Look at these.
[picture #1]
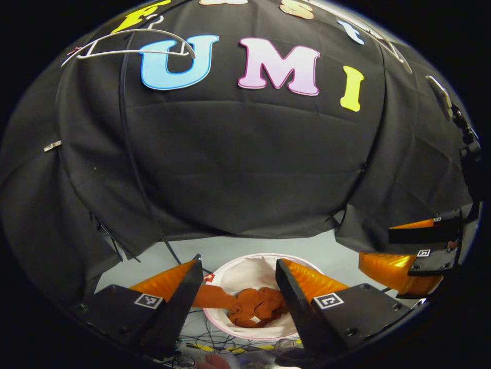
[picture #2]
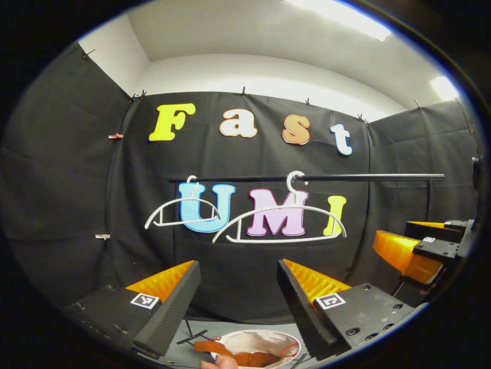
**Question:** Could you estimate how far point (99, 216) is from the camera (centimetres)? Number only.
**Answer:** 68.1

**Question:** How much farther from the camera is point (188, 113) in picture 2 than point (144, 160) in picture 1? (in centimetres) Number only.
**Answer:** 34.1

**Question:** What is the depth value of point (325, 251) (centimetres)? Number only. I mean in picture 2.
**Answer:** 91.4

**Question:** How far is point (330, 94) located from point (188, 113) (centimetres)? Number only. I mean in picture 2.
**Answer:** 119.2

